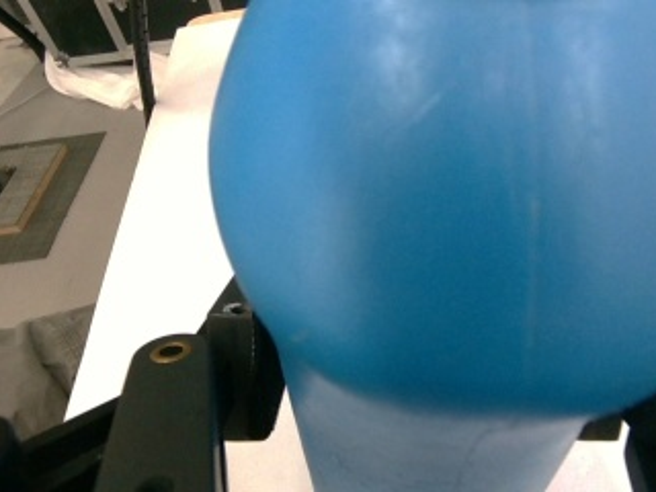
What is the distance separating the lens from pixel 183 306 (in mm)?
241

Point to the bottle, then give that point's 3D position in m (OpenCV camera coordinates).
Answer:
[474,195], at (0.015, -0.005, 0.044)

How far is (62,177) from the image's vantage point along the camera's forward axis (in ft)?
4.882

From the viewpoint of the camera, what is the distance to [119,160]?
1508mm

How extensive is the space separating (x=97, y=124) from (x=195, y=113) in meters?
1.534

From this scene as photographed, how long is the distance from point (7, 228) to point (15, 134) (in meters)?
0.578

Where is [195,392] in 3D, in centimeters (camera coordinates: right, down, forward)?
(-1.8, 2.1, 6.4)

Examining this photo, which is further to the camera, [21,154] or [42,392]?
[21,154]

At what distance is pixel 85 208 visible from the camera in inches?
54.00

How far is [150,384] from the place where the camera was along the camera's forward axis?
0.066 meters

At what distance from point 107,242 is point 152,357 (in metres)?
1.314

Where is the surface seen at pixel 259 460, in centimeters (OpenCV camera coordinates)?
(-2.7, 8.6, 18.2)

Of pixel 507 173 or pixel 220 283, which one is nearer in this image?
pixel 507 173

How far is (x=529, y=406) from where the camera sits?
0.050 m

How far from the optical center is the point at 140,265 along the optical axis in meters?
0.266

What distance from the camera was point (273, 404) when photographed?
81mm

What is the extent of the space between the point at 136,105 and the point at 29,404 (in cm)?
163.3

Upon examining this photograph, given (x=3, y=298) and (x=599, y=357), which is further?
(x=3, y=298)
